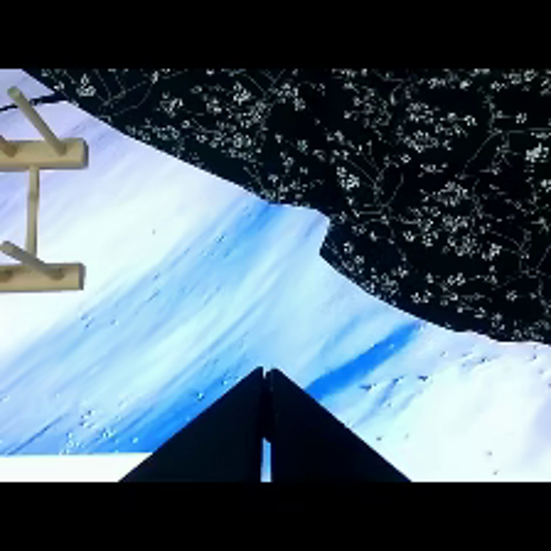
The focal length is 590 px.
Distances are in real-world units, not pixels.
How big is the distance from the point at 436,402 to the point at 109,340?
24.3 centimetres

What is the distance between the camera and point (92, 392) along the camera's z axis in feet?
1.423

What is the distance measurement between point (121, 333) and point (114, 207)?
0.320ft

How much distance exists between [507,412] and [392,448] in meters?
0.087

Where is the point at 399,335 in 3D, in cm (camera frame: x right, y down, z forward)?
(10.5, 3.7, 43.5)

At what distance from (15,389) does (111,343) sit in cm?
7.8

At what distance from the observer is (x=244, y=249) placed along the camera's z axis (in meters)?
0.449

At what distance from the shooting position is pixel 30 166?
462mm

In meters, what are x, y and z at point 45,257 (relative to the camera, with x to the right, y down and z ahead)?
(-0.161, -0.022, 0.451)

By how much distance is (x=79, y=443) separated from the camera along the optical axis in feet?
1.401

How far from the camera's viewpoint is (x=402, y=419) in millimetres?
423

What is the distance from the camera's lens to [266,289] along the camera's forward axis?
1.455 ft

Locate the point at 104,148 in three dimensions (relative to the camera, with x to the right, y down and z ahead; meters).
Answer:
(-0.120, -0.108, 0.465)

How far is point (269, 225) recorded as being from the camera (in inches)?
17.80

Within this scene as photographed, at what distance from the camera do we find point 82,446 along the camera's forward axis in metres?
0.427

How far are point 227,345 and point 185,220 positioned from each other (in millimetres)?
102

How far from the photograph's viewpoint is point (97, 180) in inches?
18.14

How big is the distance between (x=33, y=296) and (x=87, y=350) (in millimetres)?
59
